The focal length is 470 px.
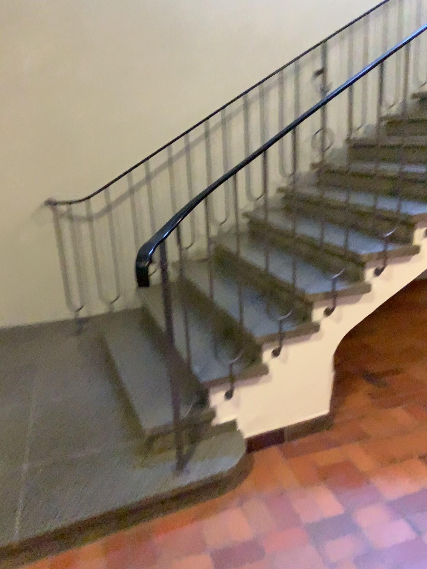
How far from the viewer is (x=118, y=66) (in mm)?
3467

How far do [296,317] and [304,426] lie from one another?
0.64 metres

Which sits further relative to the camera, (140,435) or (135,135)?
(135,135)

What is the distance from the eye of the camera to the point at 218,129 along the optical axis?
3789mm

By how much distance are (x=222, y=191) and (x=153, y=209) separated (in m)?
0.59

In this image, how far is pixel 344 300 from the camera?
245 centimetres

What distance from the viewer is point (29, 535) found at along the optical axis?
1826 mm

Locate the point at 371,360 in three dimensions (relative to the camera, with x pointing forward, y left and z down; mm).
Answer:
(3365, -1126, 580)

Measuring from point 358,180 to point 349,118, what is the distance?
1111 mm

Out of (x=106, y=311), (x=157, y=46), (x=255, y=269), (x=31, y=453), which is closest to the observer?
(x=31, y=453)

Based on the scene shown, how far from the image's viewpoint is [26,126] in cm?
340

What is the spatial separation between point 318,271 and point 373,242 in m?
0.39

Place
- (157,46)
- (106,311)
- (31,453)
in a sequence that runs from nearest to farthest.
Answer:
(31,453) < (157,46) < (106,311)

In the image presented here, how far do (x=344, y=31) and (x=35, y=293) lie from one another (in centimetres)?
326

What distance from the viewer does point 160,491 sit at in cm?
205

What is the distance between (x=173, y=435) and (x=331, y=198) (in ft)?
6.44

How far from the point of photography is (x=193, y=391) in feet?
7.08

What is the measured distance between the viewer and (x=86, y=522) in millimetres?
1891

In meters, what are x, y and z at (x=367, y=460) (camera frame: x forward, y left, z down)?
(2.35, -0.76, 0.90)

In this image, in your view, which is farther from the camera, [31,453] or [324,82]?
[324,82]

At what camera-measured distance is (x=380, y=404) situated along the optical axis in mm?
2807

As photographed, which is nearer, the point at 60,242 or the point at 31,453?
the point at 31,453

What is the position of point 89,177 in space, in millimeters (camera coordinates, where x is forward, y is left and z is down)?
(3619, 942, -766)
